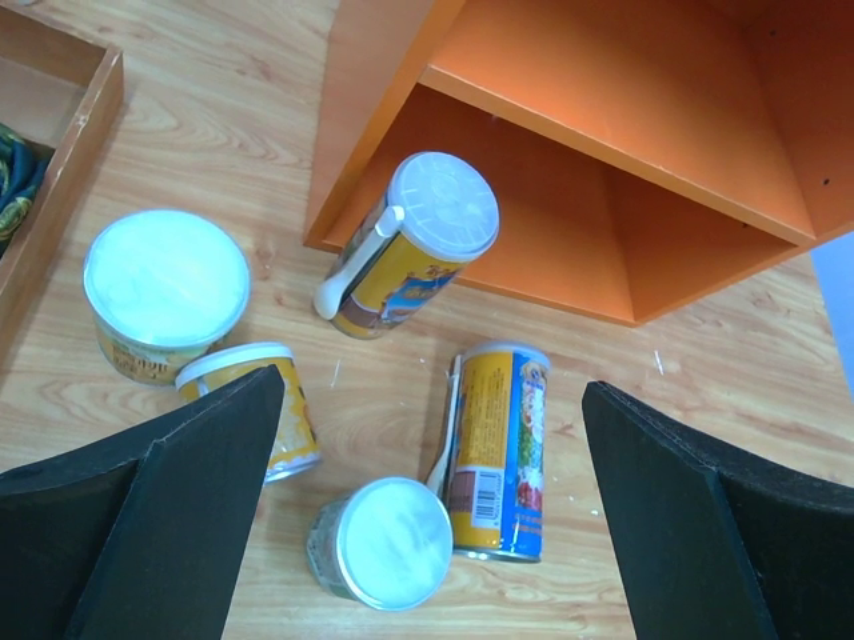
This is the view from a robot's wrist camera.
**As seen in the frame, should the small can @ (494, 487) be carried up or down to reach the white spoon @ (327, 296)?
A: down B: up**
B

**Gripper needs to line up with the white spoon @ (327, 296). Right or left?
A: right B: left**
B

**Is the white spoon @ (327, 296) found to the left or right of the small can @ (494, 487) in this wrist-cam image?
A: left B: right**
A

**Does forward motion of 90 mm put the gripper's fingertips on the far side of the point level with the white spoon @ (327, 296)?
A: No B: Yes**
A

